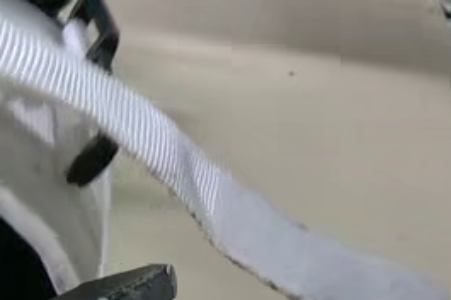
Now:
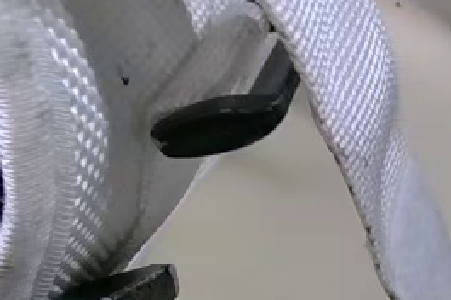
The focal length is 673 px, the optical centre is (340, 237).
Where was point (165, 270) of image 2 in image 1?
on the gripper
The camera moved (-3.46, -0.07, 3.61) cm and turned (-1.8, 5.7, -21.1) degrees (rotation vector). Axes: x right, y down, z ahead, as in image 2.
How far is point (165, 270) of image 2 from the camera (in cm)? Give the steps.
In image 1: it moves with the camera, so can't triangulate
Depth ≈ 9.8 cm
